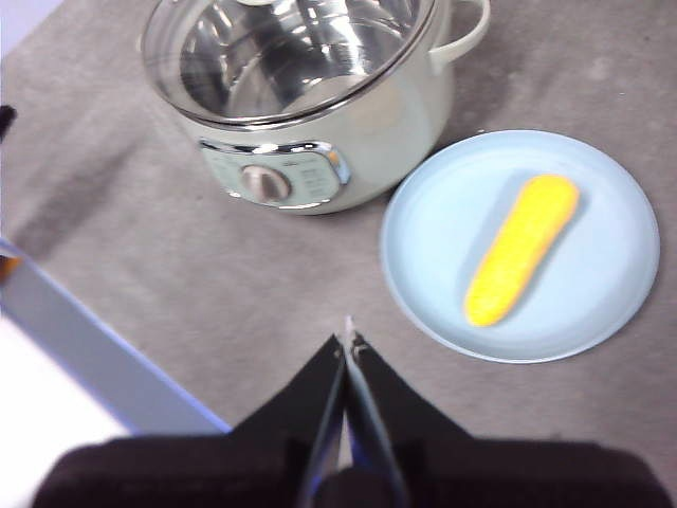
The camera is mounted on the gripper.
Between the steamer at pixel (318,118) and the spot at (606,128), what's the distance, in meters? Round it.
Looks like 0.26 metres.

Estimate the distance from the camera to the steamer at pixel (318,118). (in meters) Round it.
Roughly 0.33 metres.

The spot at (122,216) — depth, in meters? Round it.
Approximately 0.51 metres.

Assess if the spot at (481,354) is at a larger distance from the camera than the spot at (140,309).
Nope.

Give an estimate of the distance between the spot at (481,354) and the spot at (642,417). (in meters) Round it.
Roughly 0.11 metres.

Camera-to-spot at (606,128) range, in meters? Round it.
Looks like 0.42 metres.

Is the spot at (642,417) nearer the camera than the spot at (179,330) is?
Yep.

